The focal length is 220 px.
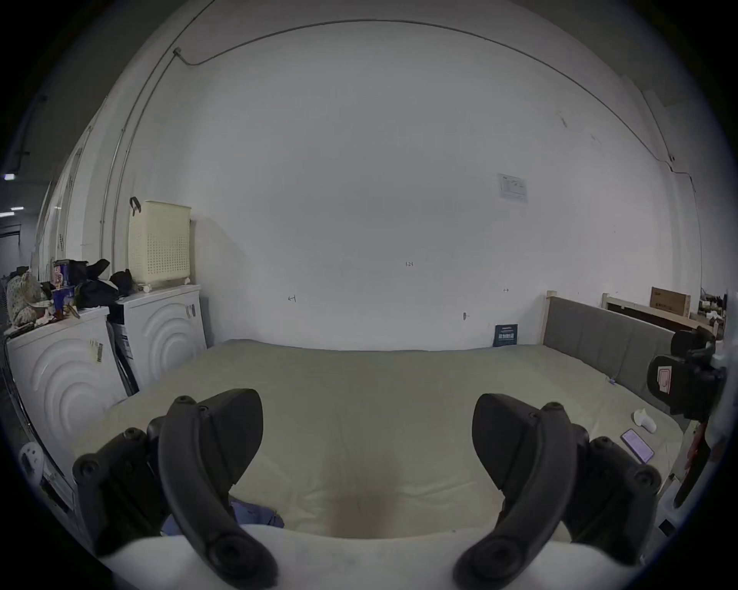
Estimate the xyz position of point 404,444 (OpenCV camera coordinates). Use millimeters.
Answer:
(91, 386, 478)

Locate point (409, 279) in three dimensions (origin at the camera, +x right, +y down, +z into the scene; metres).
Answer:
(0.210, -0.087, 1.130)

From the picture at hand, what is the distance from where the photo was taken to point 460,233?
42.78 inches

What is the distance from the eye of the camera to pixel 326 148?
1.036 meters

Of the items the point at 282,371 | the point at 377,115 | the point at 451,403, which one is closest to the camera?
the point at 451,403

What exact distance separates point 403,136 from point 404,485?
4.816ft

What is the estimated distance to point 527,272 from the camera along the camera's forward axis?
43.41 inches

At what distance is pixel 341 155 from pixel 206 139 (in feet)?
3.527

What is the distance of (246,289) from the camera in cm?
116.1

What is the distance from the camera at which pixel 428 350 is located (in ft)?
3.823

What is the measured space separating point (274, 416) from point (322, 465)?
0.779 feet

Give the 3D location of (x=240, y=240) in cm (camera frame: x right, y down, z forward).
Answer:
(-76.3, -33.0, 112.2)

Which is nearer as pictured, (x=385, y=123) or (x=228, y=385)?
(x=228, y=385)

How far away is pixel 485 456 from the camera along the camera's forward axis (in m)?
0.071

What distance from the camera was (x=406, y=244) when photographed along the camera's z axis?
1.105 metres

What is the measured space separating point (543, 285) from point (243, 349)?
1.819 metres

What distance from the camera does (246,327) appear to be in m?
1.191

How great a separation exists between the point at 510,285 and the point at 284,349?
1334 millimetres

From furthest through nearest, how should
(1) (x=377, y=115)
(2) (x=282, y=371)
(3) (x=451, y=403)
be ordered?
(1) (x=377, y=115), (2) (x=282, y=371), (3) (x=451, y=403)

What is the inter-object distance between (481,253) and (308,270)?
0.959 m

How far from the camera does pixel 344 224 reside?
1.100m

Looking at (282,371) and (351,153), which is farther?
(351,153)

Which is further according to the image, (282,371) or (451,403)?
(282,371)
